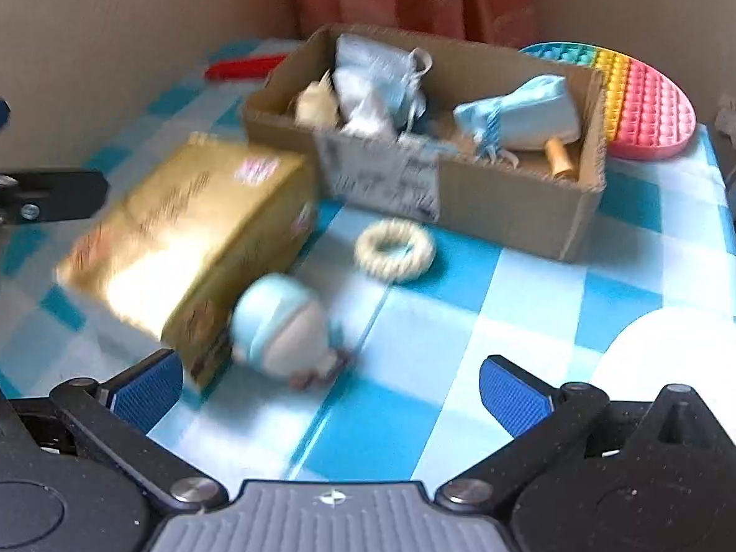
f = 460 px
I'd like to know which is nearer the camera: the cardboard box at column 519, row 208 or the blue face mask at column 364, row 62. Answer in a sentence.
Looking at the cardboard box at column 519, row 208 and the blue face mask at column 364, row 62, what sits nearer the lens is the cardboard box.

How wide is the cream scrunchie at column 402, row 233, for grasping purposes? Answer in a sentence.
A gripper closing on the cream scrunchie at column 402, row 233 needs an opening of about 4.6 centimetres.

